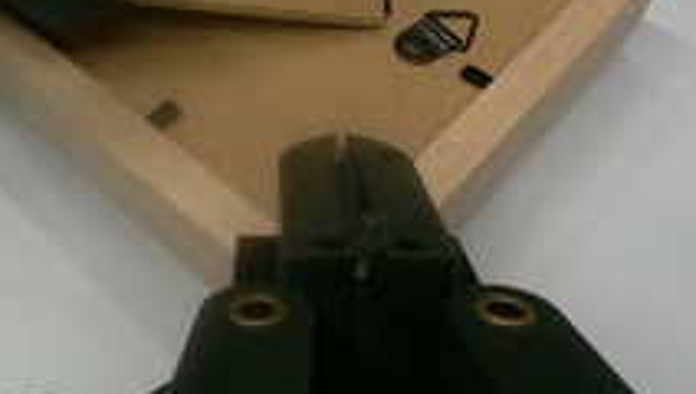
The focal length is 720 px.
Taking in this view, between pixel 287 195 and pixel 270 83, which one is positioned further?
pixel 270 83

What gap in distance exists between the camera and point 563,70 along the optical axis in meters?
0.140

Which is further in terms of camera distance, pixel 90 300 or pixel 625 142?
pixel 625 142

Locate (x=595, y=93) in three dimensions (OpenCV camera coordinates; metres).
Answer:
(0.059, -0.025, 0.179)

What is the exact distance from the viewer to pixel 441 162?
0.413 ft

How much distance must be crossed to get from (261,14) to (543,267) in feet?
0.252

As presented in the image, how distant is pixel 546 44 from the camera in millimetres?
143

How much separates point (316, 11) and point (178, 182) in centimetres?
4.9

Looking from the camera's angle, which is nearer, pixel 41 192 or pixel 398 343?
pixel 398 343

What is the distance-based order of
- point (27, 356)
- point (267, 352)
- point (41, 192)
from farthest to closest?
point (41, 192) → point (27, 356) → point (267, 352)

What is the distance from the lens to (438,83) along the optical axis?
141mm

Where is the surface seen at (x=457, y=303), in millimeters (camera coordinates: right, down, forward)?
(11, 11, 74)

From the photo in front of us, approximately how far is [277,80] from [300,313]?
0.079 metres

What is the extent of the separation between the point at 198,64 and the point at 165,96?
0.034 feet

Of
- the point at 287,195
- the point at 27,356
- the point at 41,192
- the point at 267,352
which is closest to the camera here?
the point at 267,352

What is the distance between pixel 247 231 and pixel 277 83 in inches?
1.94

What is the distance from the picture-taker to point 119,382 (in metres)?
0.130

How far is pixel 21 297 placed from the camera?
5.41 inches

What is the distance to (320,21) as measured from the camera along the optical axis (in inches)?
5.75

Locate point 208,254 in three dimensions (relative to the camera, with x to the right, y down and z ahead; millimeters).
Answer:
(-23, 9, 115)

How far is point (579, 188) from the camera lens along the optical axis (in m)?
0.162

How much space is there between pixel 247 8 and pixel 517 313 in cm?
9.0

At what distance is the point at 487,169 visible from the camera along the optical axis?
0.135m
